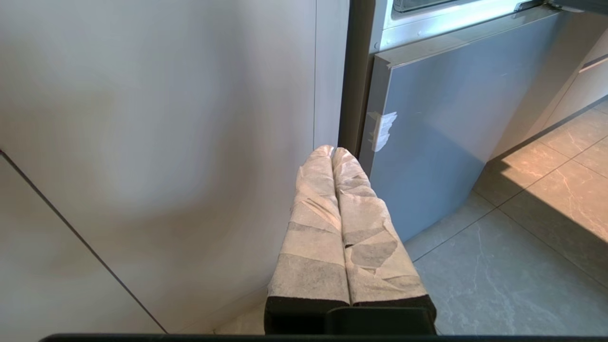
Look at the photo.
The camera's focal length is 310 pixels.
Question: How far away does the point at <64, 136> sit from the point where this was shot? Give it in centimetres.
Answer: It's roughly 39.0 cm from the lens.

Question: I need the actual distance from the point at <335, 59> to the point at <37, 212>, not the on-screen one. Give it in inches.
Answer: My estimate is 20.0 in.

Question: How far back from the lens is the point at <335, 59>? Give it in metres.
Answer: 0.554 m, roughly.

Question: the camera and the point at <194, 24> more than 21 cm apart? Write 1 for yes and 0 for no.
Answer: 1

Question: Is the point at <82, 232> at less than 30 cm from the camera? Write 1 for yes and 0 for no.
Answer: 0

